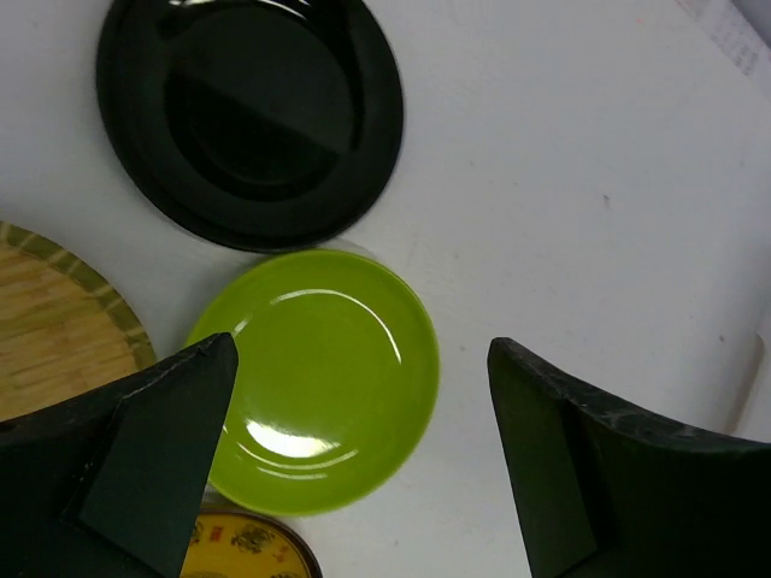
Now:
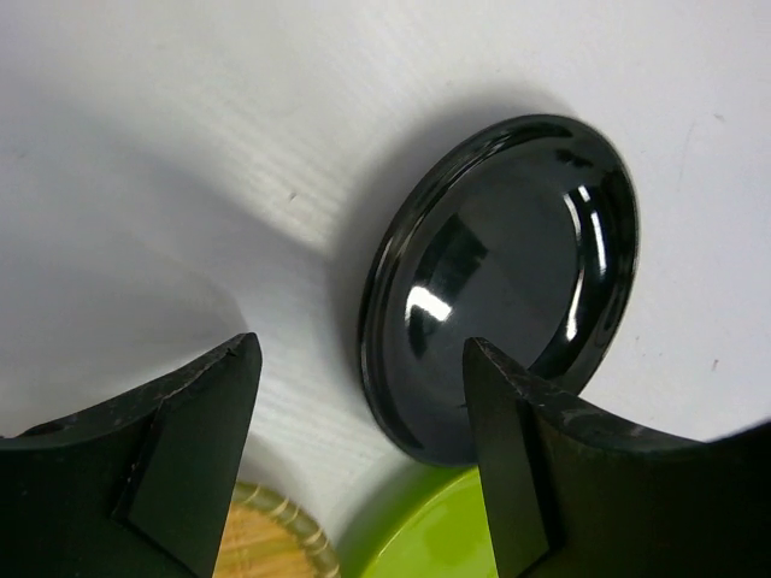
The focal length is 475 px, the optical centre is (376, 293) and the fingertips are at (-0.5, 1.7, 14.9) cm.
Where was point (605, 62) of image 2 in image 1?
out of view
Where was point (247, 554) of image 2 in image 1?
[59, 313]
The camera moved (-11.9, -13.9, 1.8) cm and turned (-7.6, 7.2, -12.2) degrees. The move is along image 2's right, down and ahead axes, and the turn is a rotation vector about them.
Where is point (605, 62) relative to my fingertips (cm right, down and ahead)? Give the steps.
Match in image 1: out of view, so can't triangulate
Depth ~ 19.8 cm
Right of the camera ~ 9.7 cm
Down from the camera ~ -9.8 cm
Offset = (right, down, depth) - fingertips = (9.7, -9.8, 19.8) - (-0.5, 1.7, 14.9) = (10.2, -11.5, 4.9) cm
Between the fingers? no
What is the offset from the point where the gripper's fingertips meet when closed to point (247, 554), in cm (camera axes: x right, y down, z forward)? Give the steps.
Match in image 1: (59, 313)
Lens distortion: small
Without the rotation = (59, 313) rotated by (7.6, -7.2, 12.2) degrees = (-30, 167)
Parallax in y = 167 - 554 = -387 px
Pixels from centre = 167 - 293 = -126 px
Depth = (focal length * move down - pixels from centre * move ahead) / parallax = (475 * (-13.9) - (-126) * 1.8) / (-387) = (-6602.5 - (-226.8)) / (-387) = -6375.7 / (-387) = 16.5 cm
Right of the camera = (x - centre x) * depth / focal length = (247 - 376) * 16.5 / 475 = -4.5 cm
Down from the camera = (y - centre y) * depth / focal length = (554 - 293) * 16.5 / 475 = 9.1 cm
Offset = (right, down, depth) - fingertips = (-4.5, 9.1, 16.5) - (-0.5, 1.7, 14.9) = (-4.0, 7.4, 1.6) cm
Between the fingers? no
